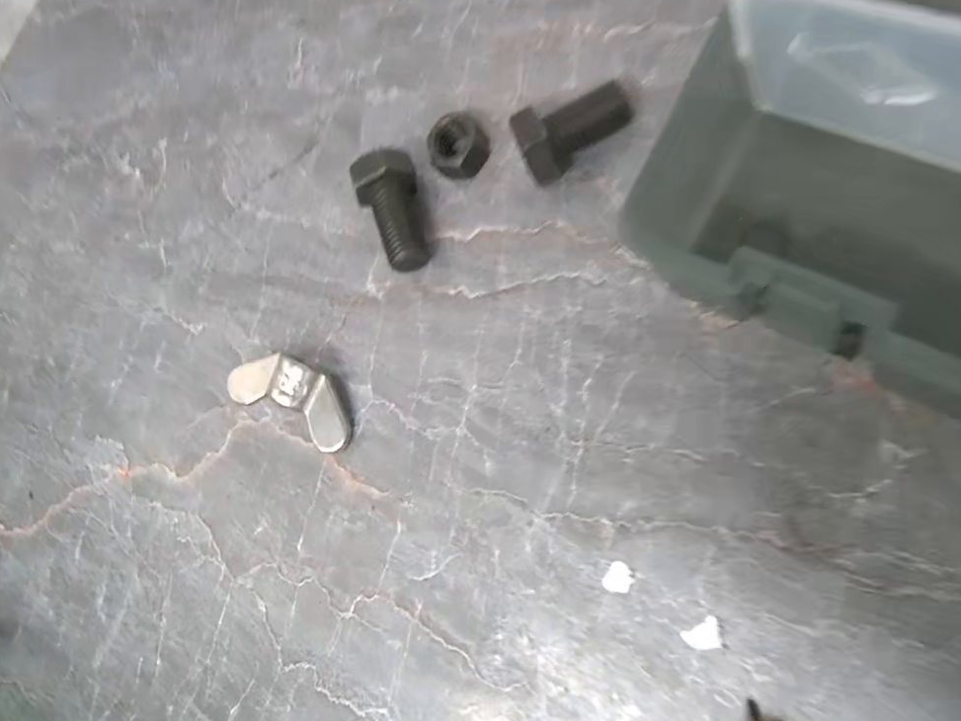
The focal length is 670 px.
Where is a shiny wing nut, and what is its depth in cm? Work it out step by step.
Pixel: (275, 375)
Edges: (241, 365), (350, 428)
Span in the image = √((350 − 241)² + (428 − 365)²) = 126 px
Actual span ≈ 5.0 cm
Distance from the camera = focal length × actual span ÷ span in the image = 670 × 5.0 ÷ 126 = 26.6 cm
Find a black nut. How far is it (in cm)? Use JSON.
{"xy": [459, 141], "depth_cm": 26.0}
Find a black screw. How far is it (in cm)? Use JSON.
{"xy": [380, 170], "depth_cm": 24.7}
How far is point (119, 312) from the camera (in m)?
0.317
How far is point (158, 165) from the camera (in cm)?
32.8
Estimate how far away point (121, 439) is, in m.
0.299
